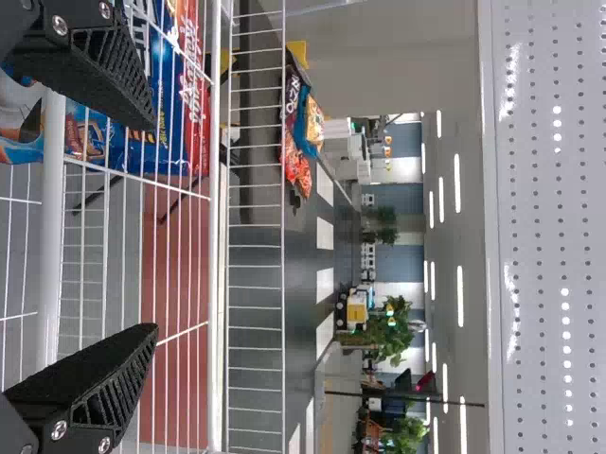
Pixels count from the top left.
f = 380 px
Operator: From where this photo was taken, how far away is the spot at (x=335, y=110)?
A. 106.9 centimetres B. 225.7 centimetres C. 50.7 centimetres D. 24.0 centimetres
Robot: B
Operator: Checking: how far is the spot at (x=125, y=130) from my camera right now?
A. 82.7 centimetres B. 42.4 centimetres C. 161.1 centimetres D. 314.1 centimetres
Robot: B
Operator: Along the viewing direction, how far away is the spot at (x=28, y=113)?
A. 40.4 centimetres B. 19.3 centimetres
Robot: A
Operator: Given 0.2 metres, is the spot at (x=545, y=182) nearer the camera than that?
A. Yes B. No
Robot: B
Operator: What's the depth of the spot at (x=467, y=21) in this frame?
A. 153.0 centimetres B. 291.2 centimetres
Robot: A
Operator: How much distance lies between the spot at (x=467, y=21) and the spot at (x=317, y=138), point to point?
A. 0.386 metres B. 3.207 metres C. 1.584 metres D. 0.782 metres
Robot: D
